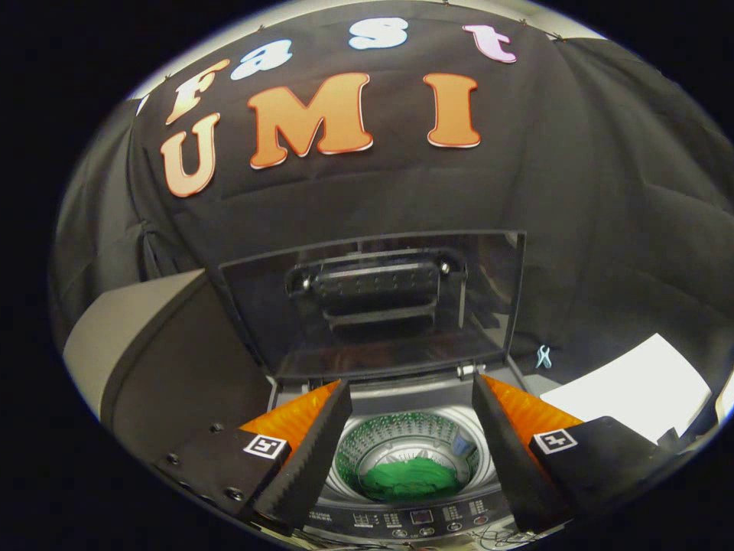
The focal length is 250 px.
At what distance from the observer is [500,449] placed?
6.5 centimetres

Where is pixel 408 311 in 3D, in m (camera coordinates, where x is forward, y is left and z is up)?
(0.320, -0.054, -0.055)

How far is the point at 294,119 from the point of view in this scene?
1.961 feet

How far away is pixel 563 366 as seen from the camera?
0.975 metres

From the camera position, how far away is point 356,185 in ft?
2.359

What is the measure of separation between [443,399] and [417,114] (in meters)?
0.841

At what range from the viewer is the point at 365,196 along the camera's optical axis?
0.736 m

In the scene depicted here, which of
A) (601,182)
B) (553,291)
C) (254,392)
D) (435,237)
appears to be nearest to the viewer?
(435,237)

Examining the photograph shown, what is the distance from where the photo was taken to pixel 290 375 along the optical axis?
376 mm

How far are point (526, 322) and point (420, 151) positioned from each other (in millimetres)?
950

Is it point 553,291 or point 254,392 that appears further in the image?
point 553,291

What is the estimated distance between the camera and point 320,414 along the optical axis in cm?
10.1

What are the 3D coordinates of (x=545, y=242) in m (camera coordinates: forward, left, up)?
(0.736, -0.656, 0.147)

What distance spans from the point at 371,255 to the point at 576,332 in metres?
1.196

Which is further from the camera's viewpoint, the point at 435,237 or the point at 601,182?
the point at 601,182

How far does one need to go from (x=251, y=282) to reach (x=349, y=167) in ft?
1.815

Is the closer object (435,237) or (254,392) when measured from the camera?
(435,237)

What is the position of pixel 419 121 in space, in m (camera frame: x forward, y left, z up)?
(0.603, -0.133, 0.548)

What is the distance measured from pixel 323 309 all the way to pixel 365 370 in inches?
5.75

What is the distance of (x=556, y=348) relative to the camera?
959mm

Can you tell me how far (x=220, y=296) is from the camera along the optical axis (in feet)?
3.122

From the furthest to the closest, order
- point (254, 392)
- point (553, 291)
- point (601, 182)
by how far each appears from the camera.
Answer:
point (553, 291) > point (601, 182) > point (254, 392)

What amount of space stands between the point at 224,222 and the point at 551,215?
1193mm
